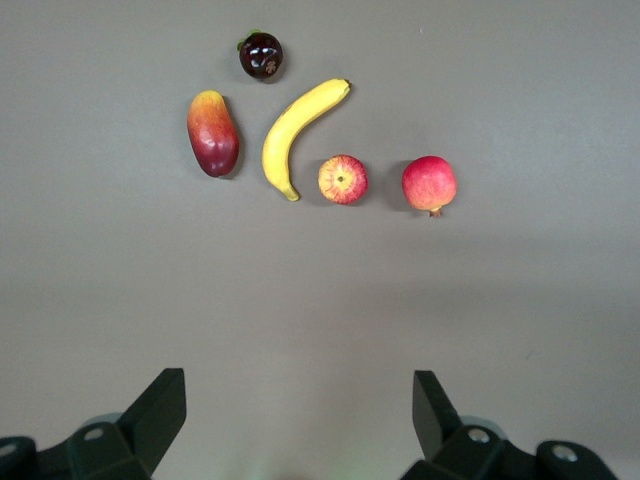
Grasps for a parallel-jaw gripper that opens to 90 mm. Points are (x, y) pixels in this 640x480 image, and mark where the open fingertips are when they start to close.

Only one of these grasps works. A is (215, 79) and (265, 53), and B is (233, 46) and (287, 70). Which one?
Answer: B

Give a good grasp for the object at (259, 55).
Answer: [[238, 72], [287, 44]]

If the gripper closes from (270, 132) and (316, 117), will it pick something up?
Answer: No

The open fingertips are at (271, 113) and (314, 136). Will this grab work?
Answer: Yes

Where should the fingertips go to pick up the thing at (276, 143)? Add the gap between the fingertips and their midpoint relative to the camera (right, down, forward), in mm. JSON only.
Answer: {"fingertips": [[271, 119], [308, 137]], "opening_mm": 60, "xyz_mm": [-50, -173, 579]}

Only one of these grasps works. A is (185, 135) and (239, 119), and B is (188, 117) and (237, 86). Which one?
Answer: A

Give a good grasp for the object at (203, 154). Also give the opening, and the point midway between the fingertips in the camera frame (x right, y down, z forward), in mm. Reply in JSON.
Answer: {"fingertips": [[187, 145], [241, 125]], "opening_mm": 85, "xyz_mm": [-159, -160, 568]}

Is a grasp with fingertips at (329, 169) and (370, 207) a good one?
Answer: No

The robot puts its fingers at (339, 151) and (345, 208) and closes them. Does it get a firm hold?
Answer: Yes

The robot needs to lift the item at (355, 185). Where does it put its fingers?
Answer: [[335, 149], [349, 209]]

